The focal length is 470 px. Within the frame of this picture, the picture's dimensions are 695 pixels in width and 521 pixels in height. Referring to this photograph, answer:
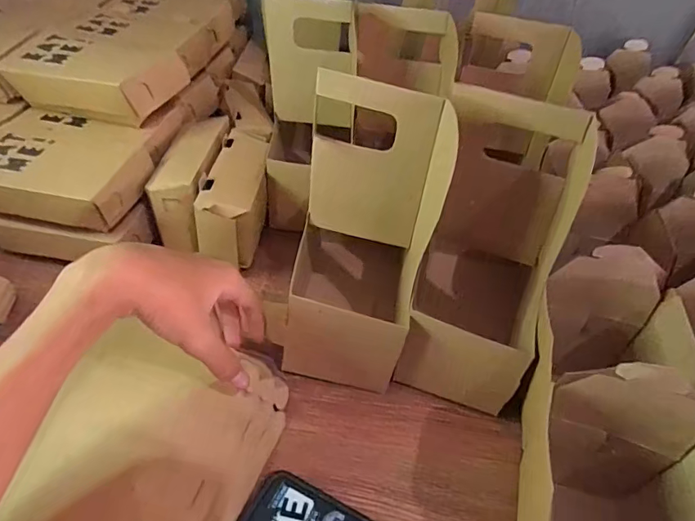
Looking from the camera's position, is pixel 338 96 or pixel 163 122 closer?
pixel 338 96

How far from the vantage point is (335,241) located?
531mm

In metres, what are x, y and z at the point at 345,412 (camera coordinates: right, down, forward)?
(-0.002, 0.126, 0.387)

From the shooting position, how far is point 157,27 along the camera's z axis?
0.558 m

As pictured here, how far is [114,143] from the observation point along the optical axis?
472mm

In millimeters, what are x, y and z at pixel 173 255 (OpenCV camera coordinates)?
(-110, -3, 297)

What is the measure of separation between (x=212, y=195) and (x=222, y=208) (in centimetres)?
2.1

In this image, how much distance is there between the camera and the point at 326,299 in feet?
1.588

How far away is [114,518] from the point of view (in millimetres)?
288

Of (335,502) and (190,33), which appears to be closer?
(335,502)

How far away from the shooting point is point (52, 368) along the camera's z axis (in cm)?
24.9

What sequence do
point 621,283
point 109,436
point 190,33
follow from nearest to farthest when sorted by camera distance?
point 109,436 → point 621,283 → point 190,33

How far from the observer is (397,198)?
37.8 cm

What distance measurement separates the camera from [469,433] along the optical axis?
1.227 feet

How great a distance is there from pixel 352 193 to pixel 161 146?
0.248 meters

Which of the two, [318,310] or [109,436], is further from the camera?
[318,310]

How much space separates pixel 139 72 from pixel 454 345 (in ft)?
1.327

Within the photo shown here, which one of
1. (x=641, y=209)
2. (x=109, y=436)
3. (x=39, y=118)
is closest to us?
(x=109, y=436)

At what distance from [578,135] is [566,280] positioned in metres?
0.117

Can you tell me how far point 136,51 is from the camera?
50.3 centimetres

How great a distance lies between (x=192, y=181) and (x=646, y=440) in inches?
16.18

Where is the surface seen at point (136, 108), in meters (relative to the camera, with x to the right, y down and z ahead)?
(-0.209, -0.151, 0.463)

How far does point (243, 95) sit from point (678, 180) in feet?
1.707
